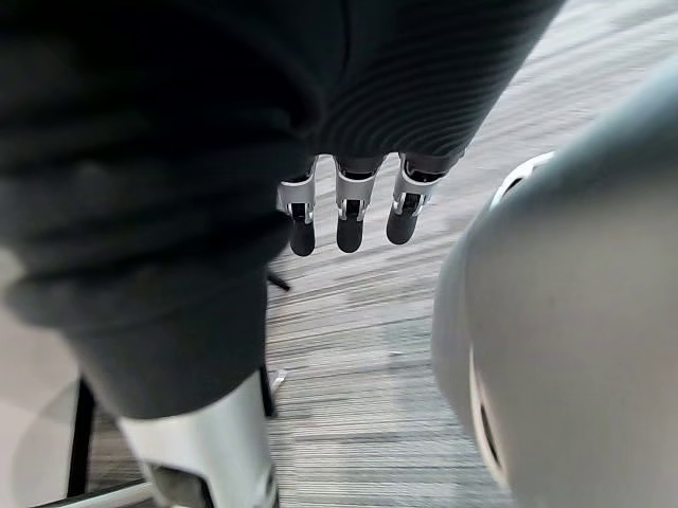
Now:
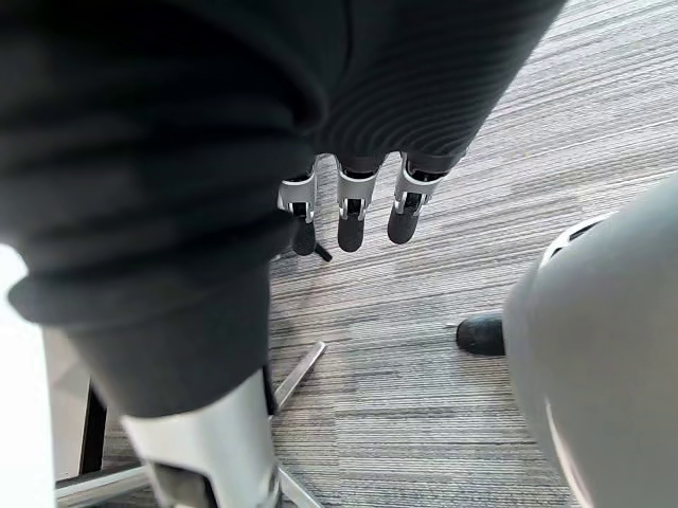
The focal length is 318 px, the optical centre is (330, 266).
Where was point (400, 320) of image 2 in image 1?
[353, 348]
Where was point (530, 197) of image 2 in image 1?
[465, 230]
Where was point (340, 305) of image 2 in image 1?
[299, 334]
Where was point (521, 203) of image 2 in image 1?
[458, 237]
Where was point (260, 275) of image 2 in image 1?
on the gripper
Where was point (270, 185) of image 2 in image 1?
on the gripper
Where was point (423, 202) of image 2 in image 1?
on the gripper
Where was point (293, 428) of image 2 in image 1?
hidden
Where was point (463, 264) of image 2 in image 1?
[407, 294]
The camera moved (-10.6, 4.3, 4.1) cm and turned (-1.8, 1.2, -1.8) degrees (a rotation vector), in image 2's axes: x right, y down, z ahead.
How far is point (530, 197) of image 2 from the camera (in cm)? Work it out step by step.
In image 1: (465, 230)
Lens distortion: small
Without the rotation = (465, 230) rotated by (1.8, -1.2, 1.8) degrees = (459, 224)
Shift in x = 459 - 530 = -71 px
Pixels from centre = 459 - 330 = 129 px
Depth = (focal length * move right - pixels from centre * move ahead) / shift = (318 * (-10.6) - 129 * 4.1) / (-71) = (-3370.8 - 528.9) / (-71) = -3899.7 / (-71) = 54.9 cm
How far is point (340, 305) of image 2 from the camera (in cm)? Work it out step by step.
In image 1: (299, 334)
Lens distortion: small
Without the rotation = (299, 334) rotated by (1.8, -1.2, 1.8) degrees = (291, 323)
Shift in x = 291 - 340 = -49 px
Pixels from centre = 291 - 330 = -39 px
Depth = (focal length * move right - pixels from centre * move ahead) / shift = (318 * (-10.6) - (-39) * 4.1) / (-49) = (-3370.8 - (-159.9)) / (-49) = -3210.9 / (-49) = 65.5 cm
